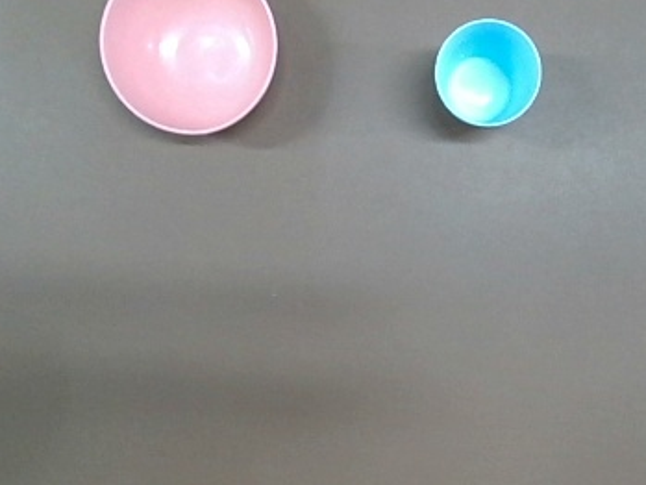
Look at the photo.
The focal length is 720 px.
* **the spot at pixel (x=635, y=411) camera range:** 59.1 cm.
* **the spot at pixel (x=328, y=84) ↔ the spot at pixel (x=243, y=223) distance:** 13.7 cm.
* **viewer distance to the spot at pixel (x=509, y=2):** 58.6 cm.
* **the spot at pixel (x=328, y=84) camera distance:** 60.9 cm.
* **camera depth of the spot at pixel (x=628, y=187):** 58.1 cm.
